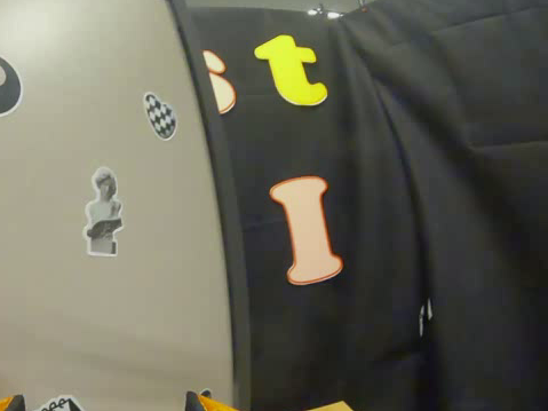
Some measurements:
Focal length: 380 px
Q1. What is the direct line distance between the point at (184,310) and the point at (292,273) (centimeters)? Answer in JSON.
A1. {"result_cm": 66.7}

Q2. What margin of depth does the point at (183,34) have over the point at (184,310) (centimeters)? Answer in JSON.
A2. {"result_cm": 7.7}

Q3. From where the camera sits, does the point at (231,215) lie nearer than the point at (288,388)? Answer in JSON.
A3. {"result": true}

